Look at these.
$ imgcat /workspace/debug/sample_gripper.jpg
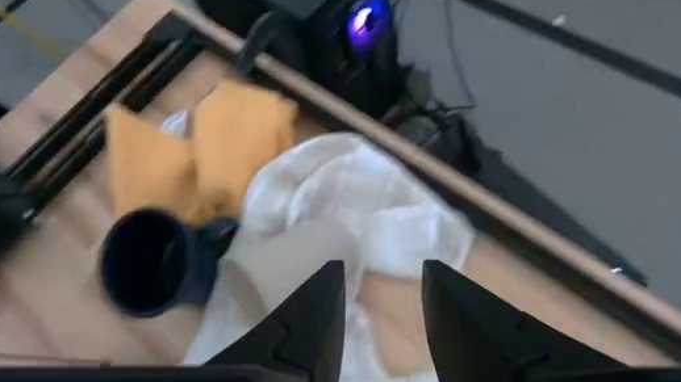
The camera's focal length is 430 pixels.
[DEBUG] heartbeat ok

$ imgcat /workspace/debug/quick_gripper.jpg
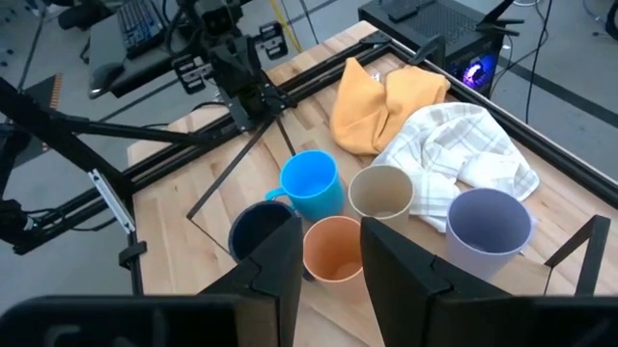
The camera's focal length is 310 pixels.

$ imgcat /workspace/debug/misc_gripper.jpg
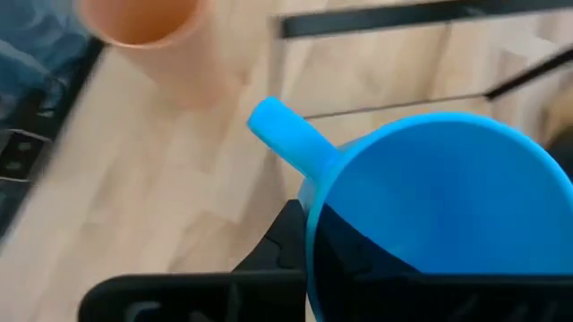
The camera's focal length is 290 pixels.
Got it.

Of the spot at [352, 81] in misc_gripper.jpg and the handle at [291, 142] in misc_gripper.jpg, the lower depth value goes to the handle at [291, 142] in misc_gripper.jpg.
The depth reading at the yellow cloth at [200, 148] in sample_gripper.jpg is 19.0 in.
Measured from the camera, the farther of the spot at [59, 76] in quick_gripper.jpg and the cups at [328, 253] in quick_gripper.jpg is the spot at [59, 76] in quick_gripper.jpg.
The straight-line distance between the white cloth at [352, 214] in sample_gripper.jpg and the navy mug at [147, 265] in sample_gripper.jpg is 8.4 in.
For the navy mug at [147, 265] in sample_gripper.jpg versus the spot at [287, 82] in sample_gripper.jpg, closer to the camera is the navy mug at [147, 265] in sample_gripper.jpg.
